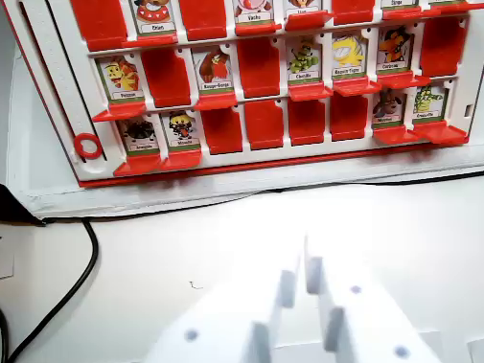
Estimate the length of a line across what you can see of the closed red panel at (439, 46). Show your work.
True size ≈ 3.0 cm
Opposite edges: (421, 44), (463, 49)
Size in pixels = √((463 − 421)² + (49 − 44)²) = 42 px
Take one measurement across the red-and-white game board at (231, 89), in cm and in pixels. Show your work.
True size ≈ 31.4 cm
Opposite edges: (37, 89), (479, 89)
Size in pixels = 479 − 37 = 442 px
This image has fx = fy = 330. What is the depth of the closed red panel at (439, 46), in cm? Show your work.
Depth = focal length × true size ÷ size in pixels = 330 × 3.0 ÷ 42 = 23.6 cm
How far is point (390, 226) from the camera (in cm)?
27.5
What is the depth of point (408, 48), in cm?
23.8
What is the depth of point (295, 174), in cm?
27.2
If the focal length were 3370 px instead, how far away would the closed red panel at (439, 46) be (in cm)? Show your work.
Depth = focal length × true size ÷ size in pixels = 3370 × 3.0 ÷ 42 = 240.7 cm
